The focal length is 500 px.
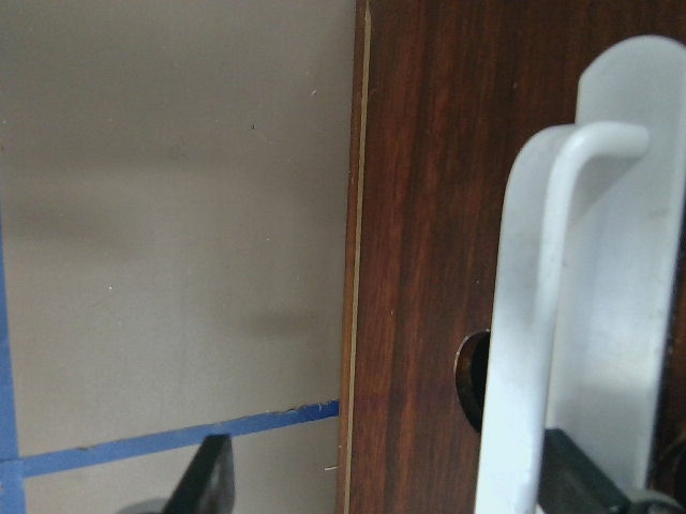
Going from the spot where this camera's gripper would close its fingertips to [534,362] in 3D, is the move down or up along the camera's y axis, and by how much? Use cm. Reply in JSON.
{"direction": "up", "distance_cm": 3.5}

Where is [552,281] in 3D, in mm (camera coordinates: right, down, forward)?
(45, 6, 110)

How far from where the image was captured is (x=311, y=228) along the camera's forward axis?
259 mm

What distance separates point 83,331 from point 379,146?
15.8cm

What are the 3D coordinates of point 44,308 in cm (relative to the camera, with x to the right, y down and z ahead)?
(-12.9, 2.3, 20.9)

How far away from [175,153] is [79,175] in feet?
0.131

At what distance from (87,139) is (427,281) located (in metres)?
0.154

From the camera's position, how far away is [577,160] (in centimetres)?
10.8

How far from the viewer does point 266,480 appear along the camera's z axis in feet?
0.887

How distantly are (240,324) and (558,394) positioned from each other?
0.161 meters

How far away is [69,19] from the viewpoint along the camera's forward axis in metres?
0.197

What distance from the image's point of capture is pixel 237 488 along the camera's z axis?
26.3 cm

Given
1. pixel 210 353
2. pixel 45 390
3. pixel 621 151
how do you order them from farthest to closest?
1. pixel 210 353
2. pixel 45 390
3. pixel 621 151

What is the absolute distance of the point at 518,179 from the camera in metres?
0.113

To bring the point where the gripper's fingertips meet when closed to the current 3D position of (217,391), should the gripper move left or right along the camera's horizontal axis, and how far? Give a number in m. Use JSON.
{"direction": "left", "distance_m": 0.077}

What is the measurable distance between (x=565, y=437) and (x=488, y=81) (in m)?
0.116

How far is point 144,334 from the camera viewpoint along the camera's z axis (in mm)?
229

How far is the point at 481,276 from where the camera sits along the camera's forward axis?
179mm

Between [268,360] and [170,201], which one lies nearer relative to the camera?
[170,201]

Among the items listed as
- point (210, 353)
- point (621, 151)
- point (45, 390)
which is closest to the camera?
point (621, 151)

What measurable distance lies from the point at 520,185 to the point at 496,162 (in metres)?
0.061

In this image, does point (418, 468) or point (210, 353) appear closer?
point (418, 468)

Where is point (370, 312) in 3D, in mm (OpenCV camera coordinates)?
(11, 29, 250)

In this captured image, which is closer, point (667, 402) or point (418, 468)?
point (667, 402)

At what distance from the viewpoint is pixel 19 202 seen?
0.653 feet

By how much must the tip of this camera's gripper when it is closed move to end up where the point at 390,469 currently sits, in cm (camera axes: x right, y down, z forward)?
(0.9, 4.4, 7.8)

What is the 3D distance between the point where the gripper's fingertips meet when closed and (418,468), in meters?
0.071
